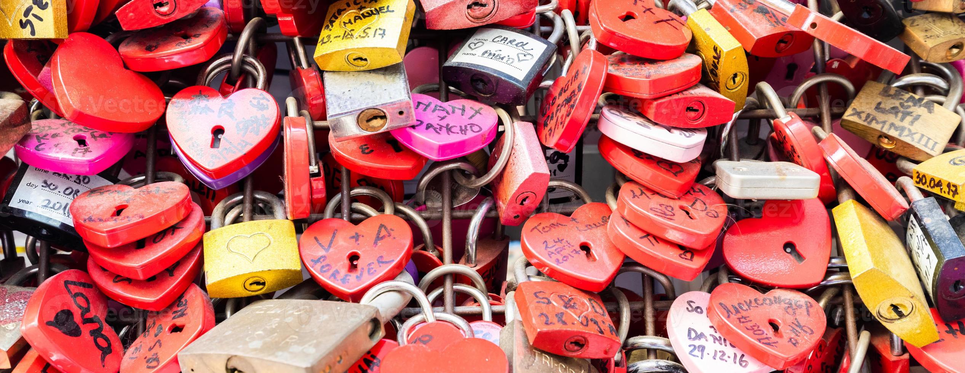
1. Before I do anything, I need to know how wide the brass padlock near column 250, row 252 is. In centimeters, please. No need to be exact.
4 centimeters
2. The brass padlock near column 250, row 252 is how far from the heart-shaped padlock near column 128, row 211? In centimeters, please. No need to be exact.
5 centimeters
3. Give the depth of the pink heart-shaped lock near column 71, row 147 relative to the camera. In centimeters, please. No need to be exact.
36 centimeters
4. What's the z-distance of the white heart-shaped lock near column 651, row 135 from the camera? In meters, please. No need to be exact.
0.35 meters
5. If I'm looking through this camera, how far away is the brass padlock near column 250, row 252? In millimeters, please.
344 millimeters
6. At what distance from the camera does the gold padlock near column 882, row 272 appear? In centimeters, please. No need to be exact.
33 centimeters
